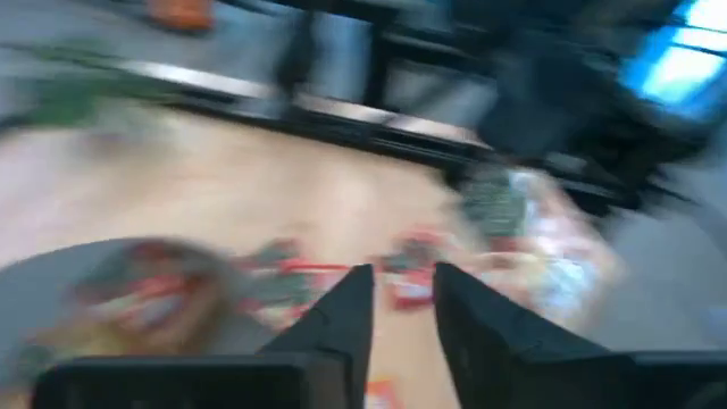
From where this photo was taken, how far away is the point at [300, 44]? Roughly is fine.
Roughly 57 centimetres.
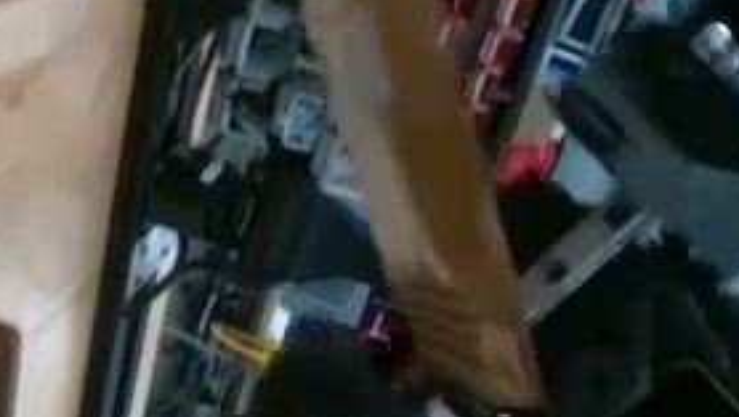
From where this photo was taken, how far away is the point at [333, 248]? Roughly is fine.
Roughly 64 centimetres.
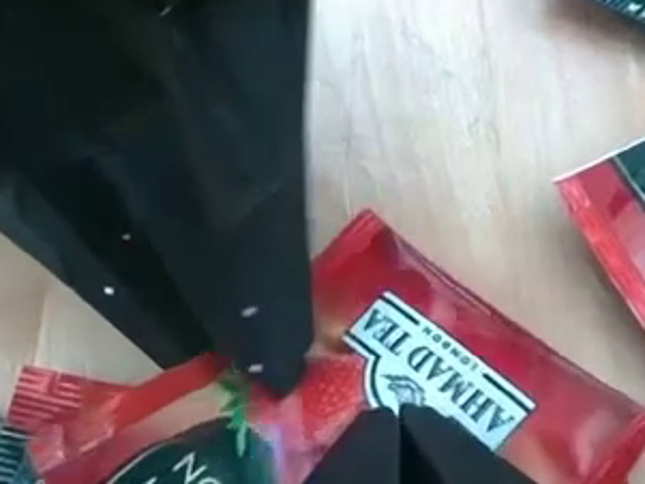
From where this photo was taken, how far away is the point at [399, 28]? Roughly is fine.
Roughly 15 centimetres.
